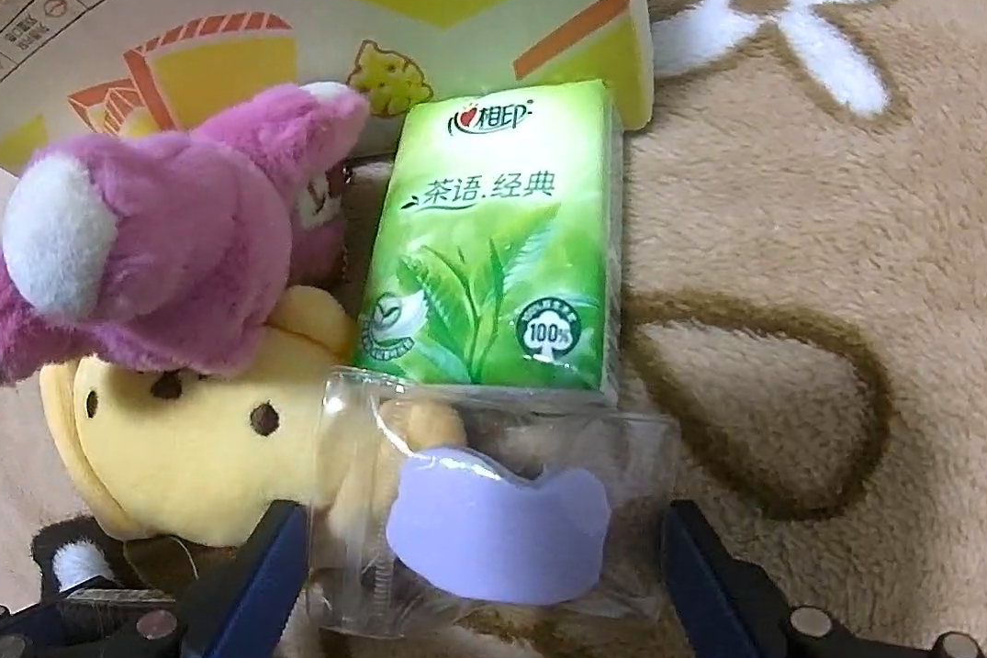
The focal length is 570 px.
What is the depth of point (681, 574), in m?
0.096
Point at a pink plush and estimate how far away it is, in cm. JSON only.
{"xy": [151, 254], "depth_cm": 7.0}
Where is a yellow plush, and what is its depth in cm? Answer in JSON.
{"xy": [192, 457], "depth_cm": 10.7}
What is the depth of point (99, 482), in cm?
11.4
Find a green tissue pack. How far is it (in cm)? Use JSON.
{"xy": [493, 275], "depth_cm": 10.6}
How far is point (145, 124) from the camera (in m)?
0.140
